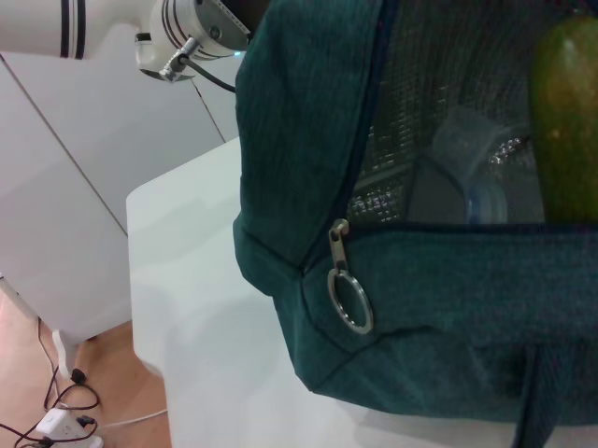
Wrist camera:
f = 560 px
### Which one is closer to the lens, the point at (206, 175) or the point at (469, 253), in this image?
the point at (469, 253)

### Is it more than 10 centimetres from the camera to the point at (431, 349)?
yep

### Depth check: which is nearer the camera, the point at (572, 251) or the point at (22, 254)?
the point at (572, 251)

### Which sits closer to the camera, the point at (555, 128) or the point at (69, 29), in this frame?
the point at (555, 128)

### I want to know how far the point at (22, 254) is from the point at (69, 29). I need it in centimetres. A rough figure will do. Say it as you would aloud.
one hundred forty-two centimetres

### Tell me the distance between the point at (469, 253) and the point at (555, 128). I need it in centimetres. A rough figure will do. Say it as you would aloud.
five centimetres

